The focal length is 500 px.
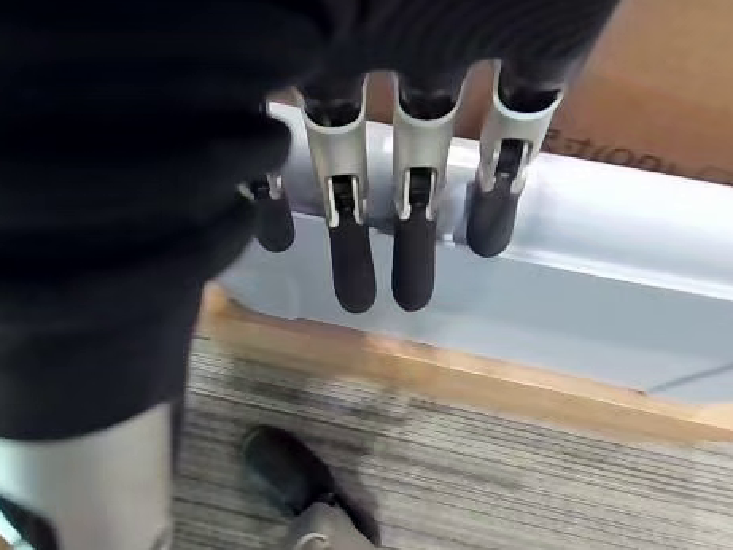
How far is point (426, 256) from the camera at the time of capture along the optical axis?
0.558 ft

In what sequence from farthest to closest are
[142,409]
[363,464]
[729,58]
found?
[363,464] > [729,58] > [142,409]

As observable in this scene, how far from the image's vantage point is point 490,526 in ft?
1.780

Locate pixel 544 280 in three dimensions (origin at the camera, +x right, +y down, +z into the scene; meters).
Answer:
(0.067, 0.002, 0.193)

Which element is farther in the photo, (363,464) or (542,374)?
(363,464)

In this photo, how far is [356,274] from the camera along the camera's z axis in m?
0.172

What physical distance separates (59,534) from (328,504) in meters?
0.453

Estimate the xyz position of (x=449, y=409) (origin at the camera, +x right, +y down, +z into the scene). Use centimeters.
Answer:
(9.3, 15.3, 57.3)

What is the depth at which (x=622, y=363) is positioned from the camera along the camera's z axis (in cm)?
31.4

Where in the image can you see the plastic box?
(679, 274)

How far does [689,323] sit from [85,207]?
8.66 inches

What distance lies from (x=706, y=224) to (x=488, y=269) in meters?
0.067

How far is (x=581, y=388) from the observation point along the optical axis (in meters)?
0.404

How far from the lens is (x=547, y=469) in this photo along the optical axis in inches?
22.18

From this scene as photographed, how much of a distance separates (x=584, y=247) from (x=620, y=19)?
0.220 ft

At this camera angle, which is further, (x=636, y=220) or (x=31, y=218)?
(x=636, y=220)

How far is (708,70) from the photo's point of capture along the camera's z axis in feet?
0.510

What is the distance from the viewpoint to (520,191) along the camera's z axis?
150 millimetres
